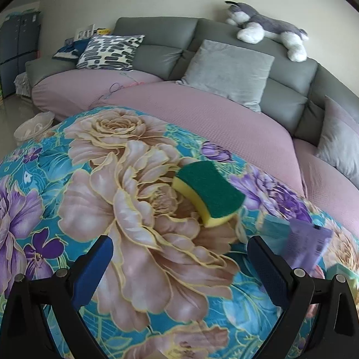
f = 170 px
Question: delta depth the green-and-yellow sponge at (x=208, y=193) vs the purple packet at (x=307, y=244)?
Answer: 8.8 centimetres

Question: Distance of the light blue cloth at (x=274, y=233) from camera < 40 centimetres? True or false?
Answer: True

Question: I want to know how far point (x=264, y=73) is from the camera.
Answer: 63.1 centimetres

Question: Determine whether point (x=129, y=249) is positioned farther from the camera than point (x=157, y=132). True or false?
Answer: False

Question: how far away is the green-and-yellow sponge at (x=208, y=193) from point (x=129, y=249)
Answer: 12.3 centimetres

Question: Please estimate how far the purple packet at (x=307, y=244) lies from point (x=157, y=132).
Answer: 32.9 centimetres

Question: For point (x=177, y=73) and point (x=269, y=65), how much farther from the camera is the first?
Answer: 23.9 centimetres

